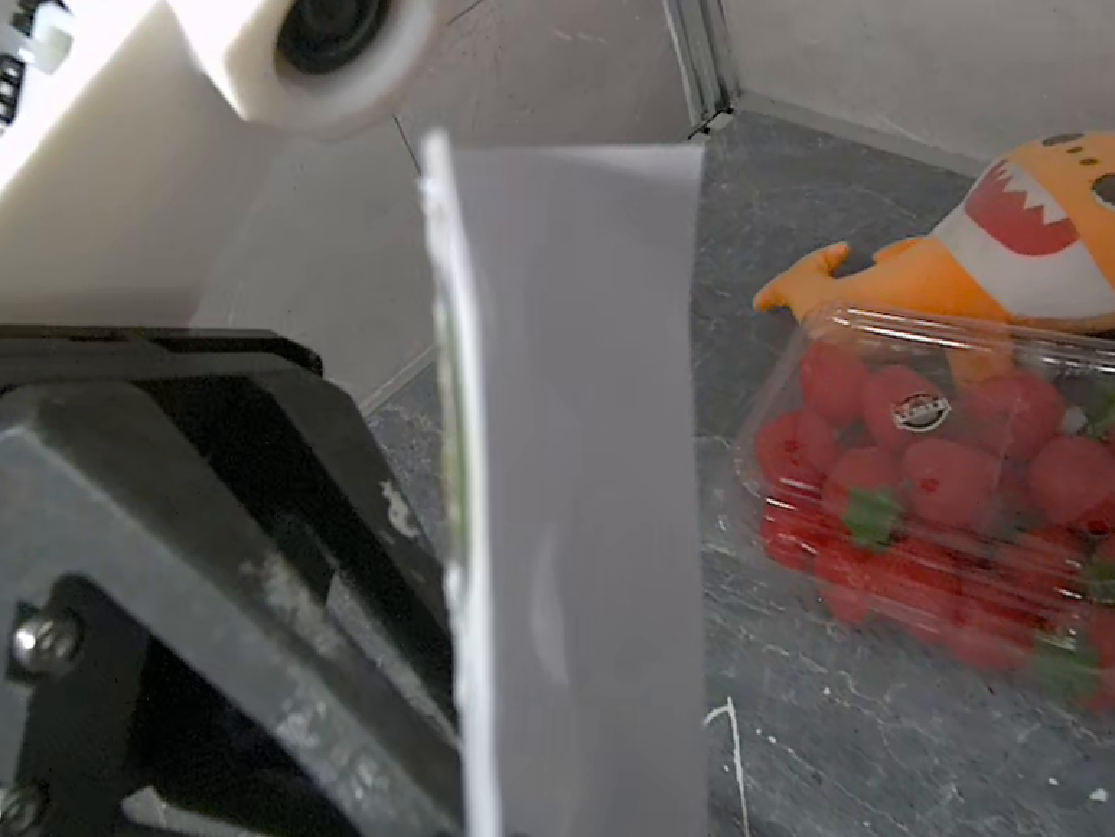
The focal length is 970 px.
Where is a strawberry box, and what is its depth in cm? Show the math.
Position in the image: (985, 497)
Edges: (941, 654), (1046, 332)
Size in pixels = √((1046 − 941)² + (654 − 332)²) = 339 px
Physical size ≈ 16.2 cm
Depth = focal length × physical size / size in pixels = 970 × 16.2 / 339 = 46.4 cm
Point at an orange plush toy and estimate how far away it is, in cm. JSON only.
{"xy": [1072, 238], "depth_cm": 49.0}
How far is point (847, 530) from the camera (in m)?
0.46
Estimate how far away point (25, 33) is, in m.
0.12
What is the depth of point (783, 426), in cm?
49.8
